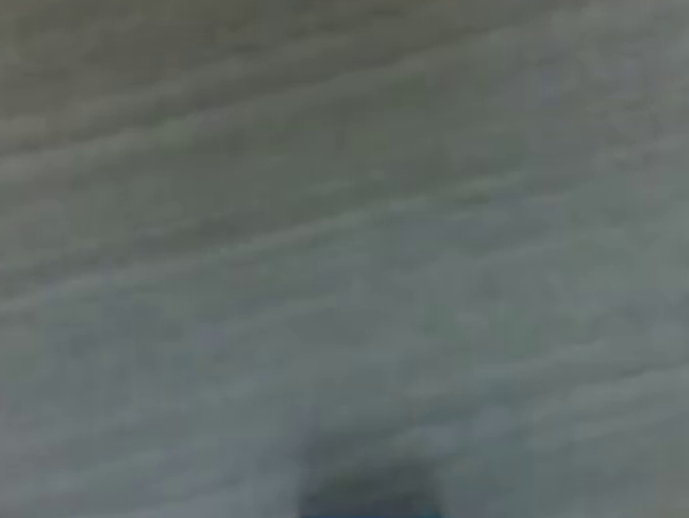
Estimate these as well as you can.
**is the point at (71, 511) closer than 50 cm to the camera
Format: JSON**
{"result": true}

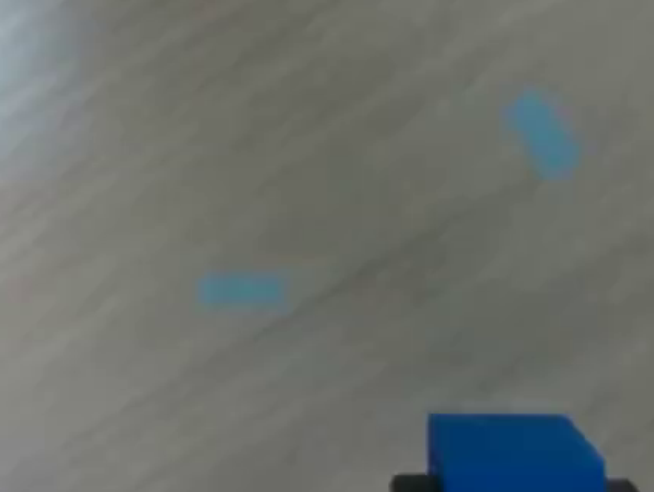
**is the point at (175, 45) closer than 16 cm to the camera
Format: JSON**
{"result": false}

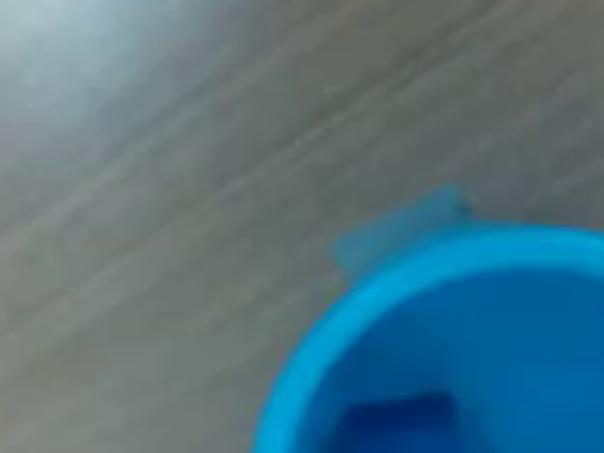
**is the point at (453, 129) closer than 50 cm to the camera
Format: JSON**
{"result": true}

